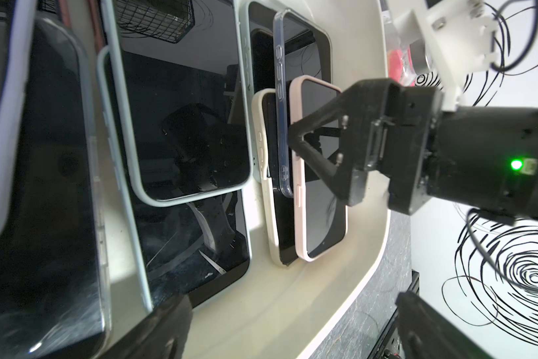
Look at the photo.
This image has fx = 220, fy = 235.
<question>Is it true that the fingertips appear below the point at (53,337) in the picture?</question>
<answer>no</answer>
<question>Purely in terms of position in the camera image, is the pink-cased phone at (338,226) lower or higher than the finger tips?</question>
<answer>higher</answer>
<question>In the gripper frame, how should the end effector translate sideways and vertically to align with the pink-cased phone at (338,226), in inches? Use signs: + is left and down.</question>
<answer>(-1.9, 2.3)</answer>
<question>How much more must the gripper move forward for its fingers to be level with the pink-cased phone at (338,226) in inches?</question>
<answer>4.7</answer>
